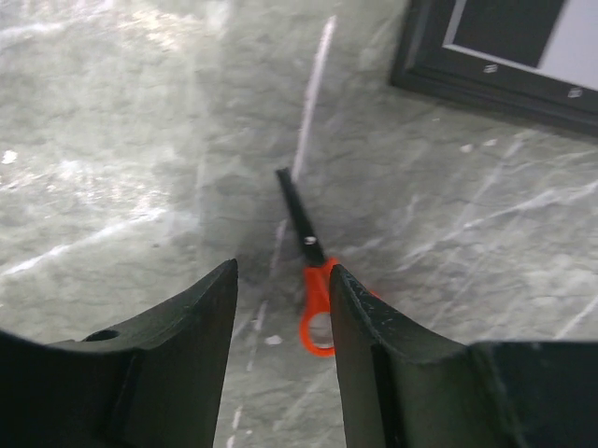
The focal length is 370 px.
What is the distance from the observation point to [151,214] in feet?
0.466

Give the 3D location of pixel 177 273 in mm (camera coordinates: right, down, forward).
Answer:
(-51, 20, 153)

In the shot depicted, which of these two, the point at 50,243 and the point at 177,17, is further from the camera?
the point at 50,243

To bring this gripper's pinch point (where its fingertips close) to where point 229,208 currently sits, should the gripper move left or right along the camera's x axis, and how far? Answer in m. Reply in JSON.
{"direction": "left", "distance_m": 0.021}

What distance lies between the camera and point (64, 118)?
0.410ft

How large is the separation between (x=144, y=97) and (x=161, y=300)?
8.2cm

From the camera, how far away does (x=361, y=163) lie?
14.8 centimetres

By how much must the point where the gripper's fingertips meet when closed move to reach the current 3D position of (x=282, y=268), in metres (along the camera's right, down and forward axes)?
(-0.001, 0.001, 0.011)

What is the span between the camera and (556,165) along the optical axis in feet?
0.530

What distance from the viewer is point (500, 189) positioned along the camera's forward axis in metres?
0.162

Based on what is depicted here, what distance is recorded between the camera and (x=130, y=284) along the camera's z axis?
0.152 metres

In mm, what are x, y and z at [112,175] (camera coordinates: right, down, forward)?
(-69, -19, 135)

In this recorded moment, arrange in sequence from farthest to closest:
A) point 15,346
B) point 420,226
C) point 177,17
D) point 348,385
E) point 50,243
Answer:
point 420,226
point 50,243
point 177,17
point 348,385
point 15,346

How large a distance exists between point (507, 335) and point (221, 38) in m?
0.200

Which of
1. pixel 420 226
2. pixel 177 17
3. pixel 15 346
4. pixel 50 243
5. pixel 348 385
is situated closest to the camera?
pixel 15 346

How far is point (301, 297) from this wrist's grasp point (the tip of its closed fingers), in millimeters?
24

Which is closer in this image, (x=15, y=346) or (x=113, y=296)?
(x=15, y=346)

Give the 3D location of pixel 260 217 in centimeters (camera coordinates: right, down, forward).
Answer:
(-1.5, -0.3, 15.0)

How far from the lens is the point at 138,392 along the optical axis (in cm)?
6.0

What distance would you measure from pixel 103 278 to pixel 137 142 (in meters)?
0.059

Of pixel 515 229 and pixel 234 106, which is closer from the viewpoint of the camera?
pixel 234 106

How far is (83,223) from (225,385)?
0.100m

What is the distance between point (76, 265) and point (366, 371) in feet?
0.414

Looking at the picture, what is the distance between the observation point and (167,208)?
0.142m

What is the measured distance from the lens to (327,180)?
14.8 cm

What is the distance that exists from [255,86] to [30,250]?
0.351 feet

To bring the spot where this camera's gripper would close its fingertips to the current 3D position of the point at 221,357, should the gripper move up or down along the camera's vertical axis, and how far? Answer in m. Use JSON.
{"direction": "down", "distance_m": 0.026}
